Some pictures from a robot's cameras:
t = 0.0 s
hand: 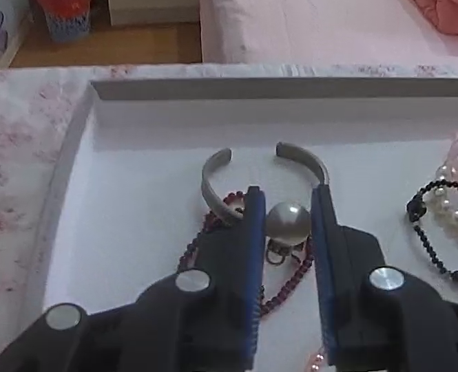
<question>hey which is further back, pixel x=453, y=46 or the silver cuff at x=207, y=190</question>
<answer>pixel x=453, y=46</answer>
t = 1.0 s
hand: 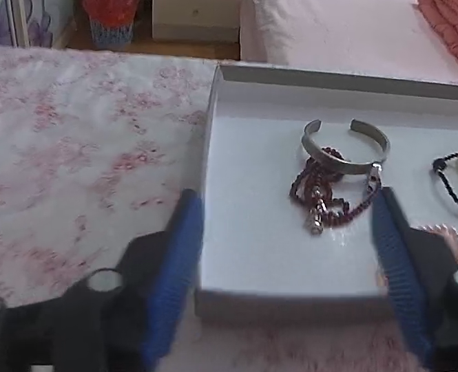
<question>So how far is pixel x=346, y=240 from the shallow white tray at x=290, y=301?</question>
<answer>8.0 cm</answer>
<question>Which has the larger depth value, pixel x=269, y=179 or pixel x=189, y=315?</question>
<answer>pixel x=269, y=179</answer>
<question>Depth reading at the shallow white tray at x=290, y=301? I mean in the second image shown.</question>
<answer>19.1 cm</answer>
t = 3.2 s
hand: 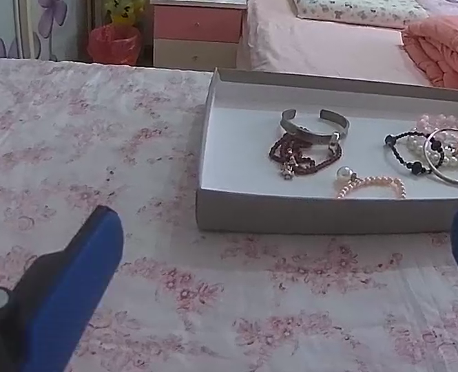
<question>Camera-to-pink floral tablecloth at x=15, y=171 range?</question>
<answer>32.3 cm</answer>
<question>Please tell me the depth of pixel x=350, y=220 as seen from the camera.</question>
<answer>28.3 cm</answer>
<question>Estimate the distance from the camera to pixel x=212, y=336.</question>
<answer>22.6 cm</answer>
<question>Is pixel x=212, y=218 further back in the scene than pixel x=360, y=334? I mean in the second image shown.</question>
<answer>yes</answer>
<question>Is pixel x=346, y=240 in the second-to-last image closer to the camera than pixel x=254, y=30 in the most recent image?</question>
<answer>yes</answer>
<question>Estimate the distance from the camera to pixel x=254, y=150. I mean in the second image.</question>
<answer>31.1 cm</answer>
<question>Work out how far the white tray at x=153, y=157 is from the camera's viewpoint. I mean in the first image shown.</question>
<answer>24.5 cm</answer>
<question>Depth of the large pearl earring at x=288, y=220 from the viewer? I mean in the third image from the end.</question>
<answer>12.3 cm</answer>
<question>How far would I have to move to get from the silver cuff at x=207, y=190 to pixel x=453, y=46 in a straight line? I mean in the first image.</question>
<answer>102.4 cm</answer>
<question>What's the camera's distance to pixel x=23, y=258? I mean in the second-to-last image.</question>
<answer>23.0 cm</answer>
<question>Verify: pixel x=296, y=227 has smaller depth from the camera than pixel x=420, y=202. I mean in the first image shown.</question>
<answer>yes</answer>
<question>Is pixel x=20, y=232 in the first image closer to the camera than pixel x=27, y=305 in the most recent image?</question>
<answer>no</answer>
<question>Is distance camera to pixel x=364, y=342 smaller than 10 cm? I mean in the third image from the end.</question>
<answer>yes</answer>
